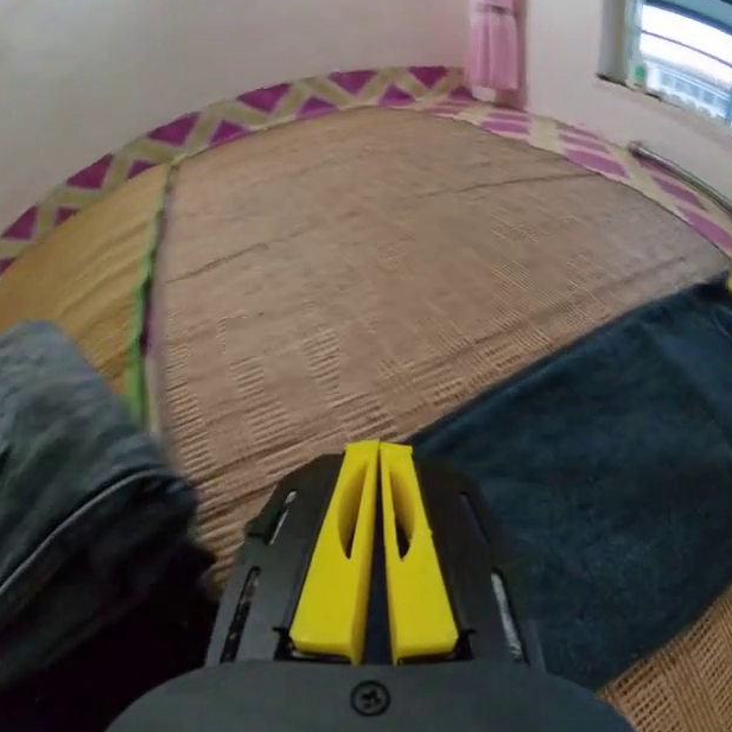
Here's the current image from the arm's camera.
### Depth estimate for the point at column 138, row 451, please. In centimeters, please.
13.6 cm.

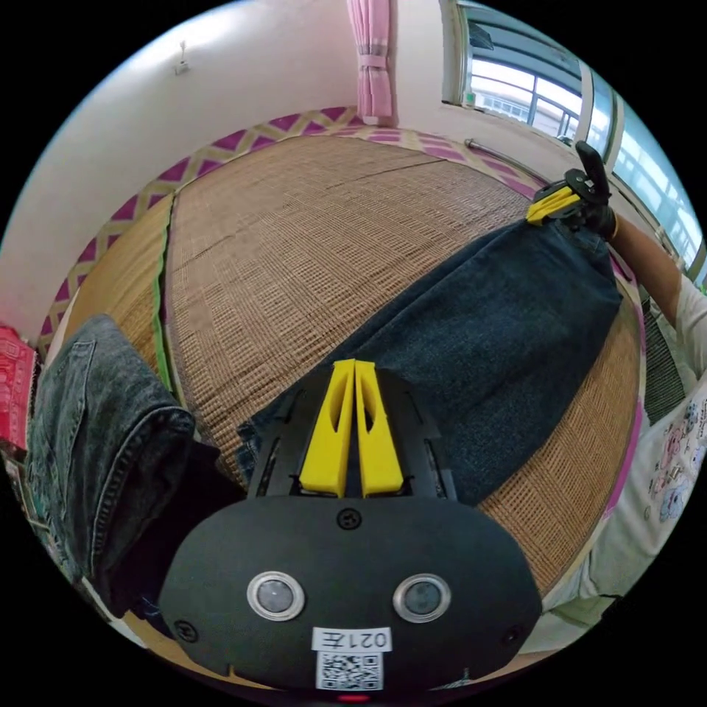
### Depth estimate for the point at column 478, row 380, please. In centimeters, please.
20.3 cm.

